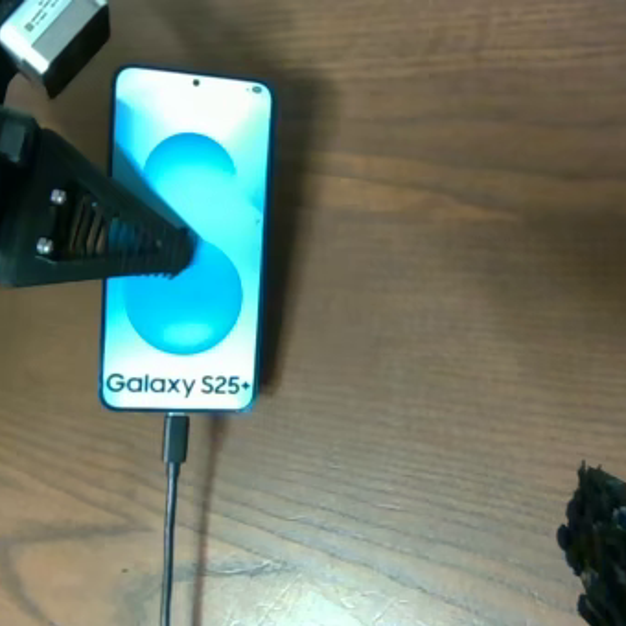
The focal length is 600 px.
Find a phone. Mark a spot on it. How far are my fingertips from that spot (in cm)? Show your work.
Where the fingertips would meet: at (245, 548), depth: about 9.5 cm
Phone: at (192, 118), depth: about 27.9 cm
Forward = object depth - fingertip depth = 27.9 - 9.5 = 18.4 cm
Right of the fingertips: about -2.5 cm
Down from the fingertips: about -13.3 cm
Total distance = sqrt(forward^2 + right^2 + down^2) = sqrt(18.4^2 + (-2.5)^2 + (-13.3)^2) = 22.8 cm
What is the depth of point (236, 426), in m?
0.31
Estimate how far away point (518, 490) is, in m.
0.26
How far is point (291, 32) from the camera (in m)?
0.35
